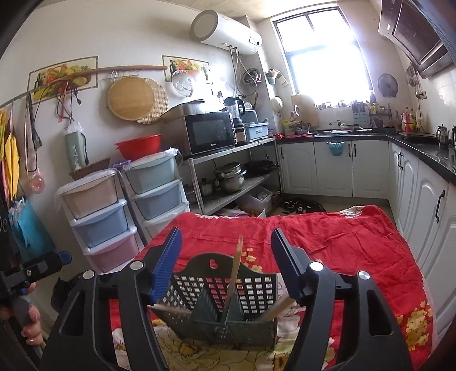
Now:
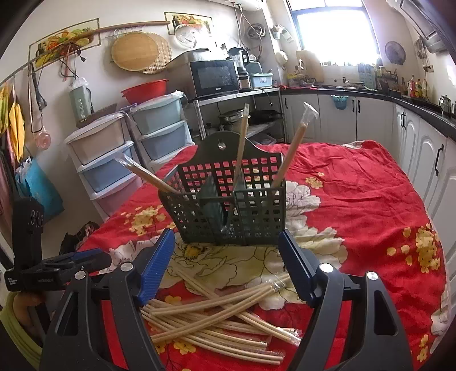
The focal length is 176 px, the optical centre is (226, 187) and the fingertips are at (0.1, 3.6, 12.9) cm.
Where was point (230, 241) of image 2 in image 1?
[223, 343]
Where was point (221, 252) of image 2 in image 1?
[214, 354]
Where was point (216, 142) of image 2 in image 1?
[208, 262]
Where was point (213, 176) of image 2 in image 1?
[205, 288]
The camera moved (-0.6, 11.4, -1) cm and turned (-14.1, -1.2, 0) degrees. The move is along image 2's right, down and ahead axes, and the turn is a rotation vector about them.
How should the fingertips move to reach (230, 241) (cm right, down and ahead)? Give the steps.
Same point in image 1: (223, 343)
Lens distortion: too large to triangulate
Depth by eye ≈ 26.6 cm
Right of the camera ≈ 0.7 cm
Down from the camera ≈ 8.3 cm
From the fingertips = (right, down, depth) − fingertips = (0.7, 8.3, 26.6) − (0.1, 3.6, 12.9) = (0.6, 4.7, 13.7) cm
Would the fingertips close on that exact spot? no
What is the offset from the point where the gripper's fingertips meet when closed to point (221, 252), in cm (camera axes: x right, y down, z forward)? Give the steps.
Same point in image 1: (214, 354)
Lens distortion: too large to triangulate
Depth by eye ≈ 25.0 cm
Right of the camera ≈ -0.8 cm
Down from the camera ≈ 9.6 cm
From the fingertips = (right, down, depth) − fingertips = (-0.8, 9.6, 25.0) − (0.1, 3.6, 12.9) = (-0.9, 6.0, 12.1) cm
Would the fingertips close on that exact spot? no
